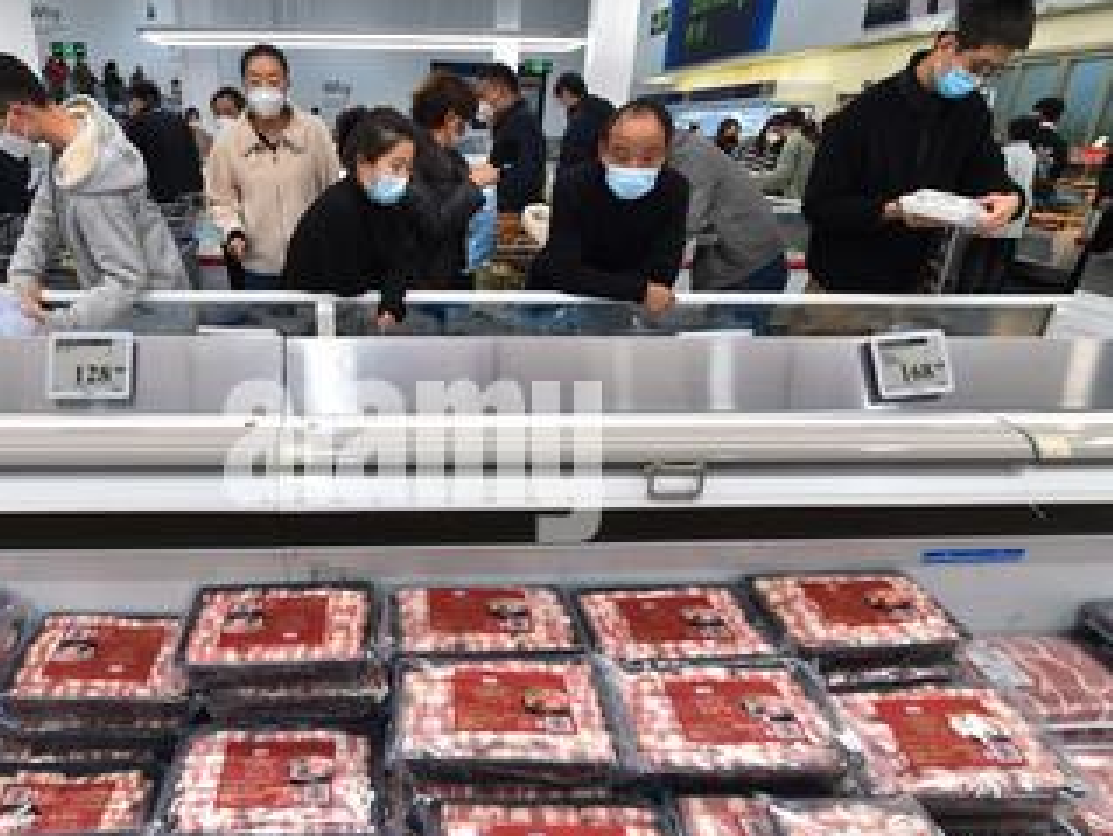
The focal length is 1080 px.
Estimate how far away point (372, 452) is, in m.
1.591
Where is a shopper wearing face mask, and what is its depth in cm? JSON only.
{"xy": [915, 155], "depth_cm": 272.0}
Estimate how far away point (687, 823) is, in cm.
152.4
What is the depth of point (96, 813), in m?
1.599
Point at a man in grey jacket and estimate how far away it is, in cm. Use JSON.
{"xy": [75, 197], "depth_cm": 259.6}
